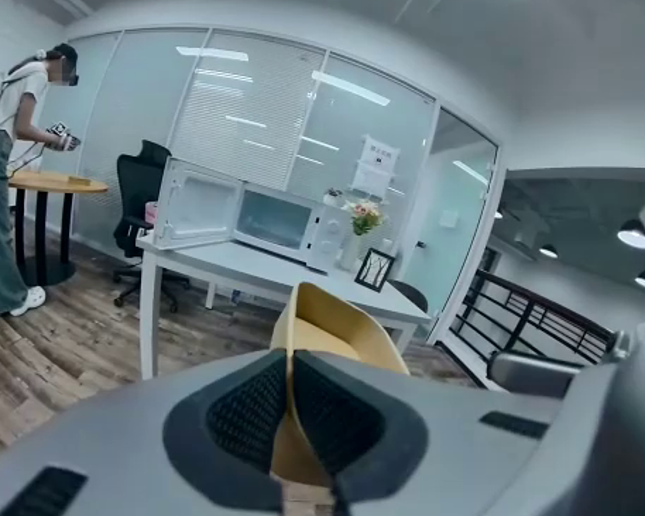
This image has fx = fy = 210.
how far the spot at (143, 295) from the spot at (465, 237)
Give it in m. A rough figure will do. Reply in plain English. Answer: Measured in 3D, the distance from the spot at (143, 295) to the spot at (465, 237) is 2.7 meters.
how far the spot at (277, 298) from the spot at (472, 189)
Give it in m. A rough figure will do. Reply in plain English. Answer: Measured in 3D, the distance from the spot at (277, 298) to the spot at (472, 189) is 2.4 meters.
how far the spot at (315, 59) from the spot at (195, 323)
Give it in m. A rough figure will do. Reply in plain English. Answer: Measured in 3D, the distance from the spot at (315, 59) to the spot at (195, 323) is 2.3 meters.
